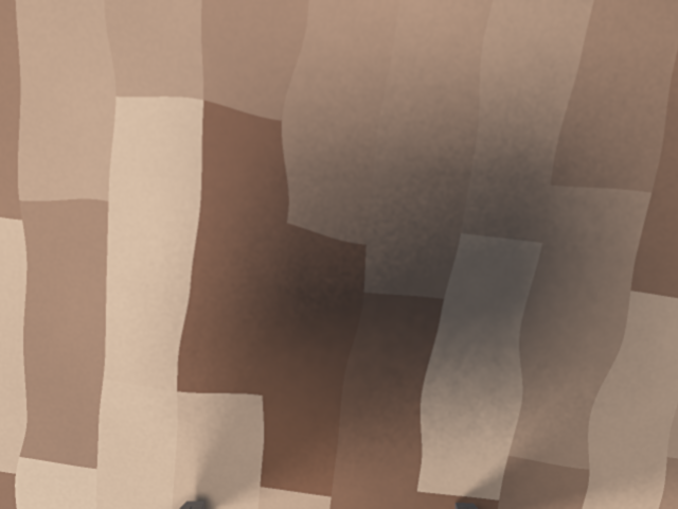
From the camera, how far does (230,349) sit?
10.4cm

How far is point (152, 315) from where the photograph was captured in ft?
0.339

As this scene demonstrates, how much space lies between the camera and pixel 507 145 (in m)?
0.094

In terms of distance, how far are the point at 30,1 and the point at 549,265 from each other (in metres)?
0.094

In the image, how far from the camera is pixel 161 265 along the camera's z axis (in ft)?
0.332

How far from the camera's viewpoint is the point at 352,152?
0.095 meters

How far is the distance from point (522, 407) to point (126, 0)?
0.095 m

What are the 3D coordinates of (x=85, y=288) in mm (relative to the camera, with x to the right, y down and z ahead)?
(-45, 6, 103)

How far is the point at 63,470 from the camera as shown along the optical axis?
0.111 m

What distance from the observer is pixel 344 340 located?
10.3 centimetres

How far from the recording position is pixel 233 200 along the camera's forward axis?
9.8 cm

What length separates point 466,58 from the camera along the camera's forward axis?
91 millimetres

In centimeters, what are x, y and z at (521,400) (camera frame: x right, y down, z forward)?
(3.3, 2.6, 10.4)

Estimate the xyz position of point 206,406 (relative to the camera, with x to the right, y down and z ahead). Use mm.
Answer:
(-24, 28, 107)
